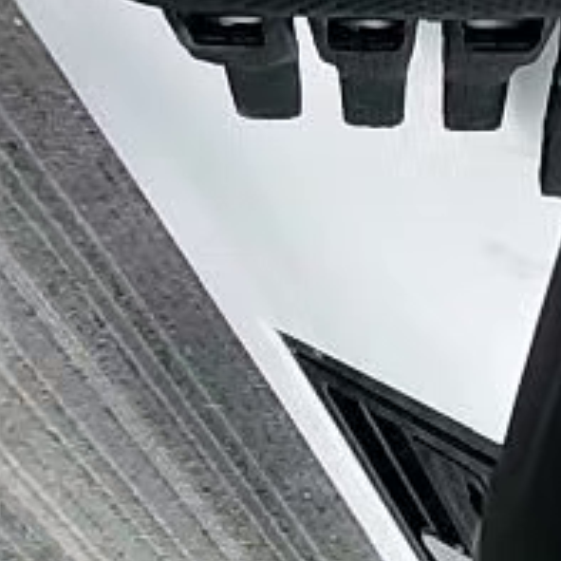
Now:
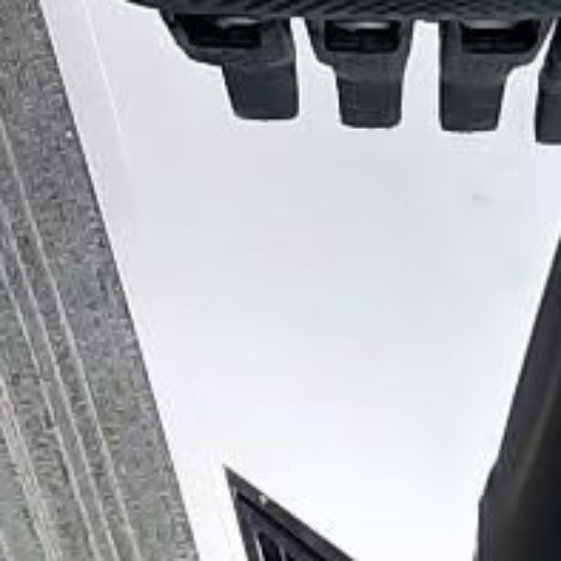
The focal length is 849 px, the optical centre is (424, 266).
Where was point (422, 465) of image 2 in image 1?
[432, 287]
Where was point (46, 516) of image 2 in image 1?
[129, 410]
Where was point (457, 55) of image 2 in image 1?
on the gripper
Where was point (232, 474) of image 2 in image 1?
[284, 333]
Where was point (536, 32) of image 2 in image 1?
on the gripper
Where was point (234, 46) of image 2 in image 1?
on the gripper
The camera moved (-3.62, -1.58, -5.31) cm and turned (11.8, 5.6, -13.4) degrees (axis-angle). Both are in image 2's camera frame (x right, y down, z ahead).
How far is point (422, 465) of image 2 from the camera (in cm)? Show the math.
Same point in image 1: (432, 287)
Lens distortion: small
Corrected for the turn = (432, 287) rotated by (-11.8, -5.6, 13.4) degrees = (322, 456)
Disparity in x = 322 - 422 = -100 px
Pixels from centre = 322 - 424 = -102 px
Depth = (focal length * move right - pixels from centre * move ahead) / disparity = (849 * (-3.62) - (-102) * (-5.31)) / (-100) = (-3073.38 - 541.62) / (-100) = -3615 / (-100) = 36.1 cm
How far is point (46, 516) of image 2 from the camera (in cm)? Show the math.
Same point in image 1: (129, 410)
Lens distortion: small
Corrected for the turn = (129, 410) rotated by (-11.8, -5.6, 13.4) degrees = (-35, 516)
Disparity in x = -35 - 46 = -81 px
Pixels from centre = -35 - 424 = -459 px
Depth = (focal length * move right - pixels from centre * move ahead) / disparity = (849 * (-3.62) - (-459) * (-5.31)) / (-81) = (-3073.38 - 2437.29) / (-81) = -5510.67 / (-81) = 68.0 cm
